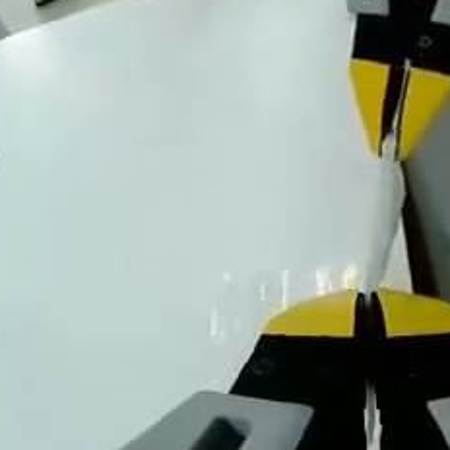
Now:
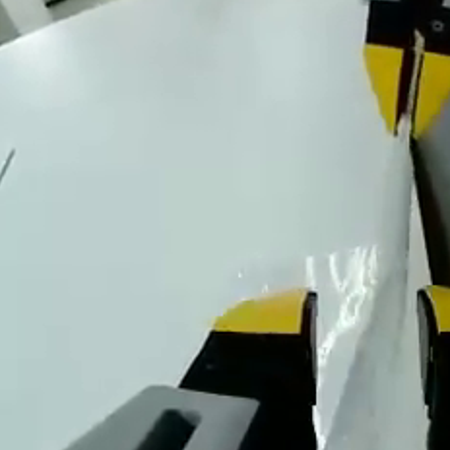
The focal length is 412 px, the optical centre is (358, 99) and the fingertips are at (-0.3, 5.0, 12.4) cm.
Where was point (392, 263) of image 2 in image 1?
[375, 283]
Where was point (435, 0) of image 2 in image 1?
[424, 15]
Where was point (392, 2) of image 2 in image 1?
[381, 17]
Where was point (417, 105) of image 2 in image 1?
[403, 122]
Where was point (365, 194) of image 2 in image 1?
[347, 211]
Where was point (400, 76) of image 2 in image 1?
[386, 92]
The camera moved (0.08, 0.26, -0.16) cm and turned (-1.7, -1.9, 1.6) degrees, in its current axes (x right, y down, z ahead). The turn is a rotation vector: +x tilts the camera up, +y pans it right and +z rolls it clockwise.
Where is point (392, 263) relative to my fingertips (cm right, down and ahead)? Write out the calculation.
In image 1: (375, 283)
Lens distortion: too large to triangulate
Depth: about 20.0 cm
Right of the camera: about 1.7 cm
Down from the camera: about 8.4 cm
From the fingertips = (right, down, depth) - fingertips = (1.7, 8.4, 20.0) - (-0.3, 5.0, 12.4) = (2.0, 3.4, 7.6) cm
Would the fingertips close on that exact spot? no
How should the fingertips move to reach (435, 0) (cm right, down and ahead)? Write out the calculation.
In image 1: (424, 15)
Lens distortion: small
Without the rotation = (424, 15) rotated by (1.7, 1.9, -1.6) degrees = (436, 0)
Shift in x = 436 - 435 = 1 px, too small to triangulate
Depth: about 18.9 cm
Right of the camera: about 3.6 cm
Down from the camera: about -4.7 cm
From the fingertips = (right, down, depth) - fingertips = (3.6, -4.7, 18.9) - (-0.3, 5.0, 12.4) = (3.9, -9.7, 6.5) cm
Would the fingertips close on that exact spot? no
